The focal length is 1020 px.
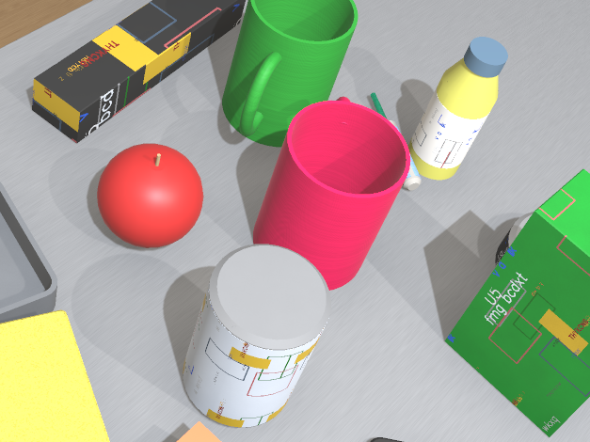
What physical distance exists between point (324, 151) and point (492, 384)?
0.207 m

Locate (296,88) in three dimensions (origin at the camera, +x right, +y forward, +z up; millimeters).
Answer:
(1, 770, 100)

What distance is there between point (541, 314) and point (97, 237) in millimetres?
312

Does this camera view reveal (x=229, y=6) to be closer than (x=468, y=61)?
No

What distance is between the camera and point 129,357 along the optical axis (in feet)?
2.219

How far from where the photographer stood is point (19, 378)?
24.06 inches

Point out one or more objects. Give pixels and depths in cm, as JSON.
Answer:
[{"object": "mug", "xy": [285, 61], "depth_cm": 74.9}, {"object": "can", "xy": [254, 334], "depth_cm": 58.0}, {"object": "bottle", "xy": [457, 109], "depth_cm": 77.9}]

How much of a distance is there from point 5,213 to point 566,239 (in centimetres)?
37.6

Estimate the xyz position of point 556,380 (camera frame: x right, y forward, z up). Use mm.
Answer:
(175, 683, -107)

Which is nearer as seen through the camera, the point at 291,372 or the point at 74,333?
the point at 291,372

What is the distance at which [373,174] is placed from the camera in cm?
74.2

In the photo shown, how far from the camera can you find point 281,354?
0.587m

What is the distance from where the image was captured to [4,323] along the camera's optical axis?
631 millimetres

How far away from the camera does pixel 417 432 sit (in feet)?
2.278

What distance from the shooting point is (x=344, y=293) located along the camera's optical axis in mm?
750

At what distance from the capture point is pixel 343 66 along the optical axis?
0.899 metres

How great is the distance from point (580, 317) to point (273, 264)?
7.75 inches

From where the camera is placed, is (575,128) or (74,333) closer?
(74,333)
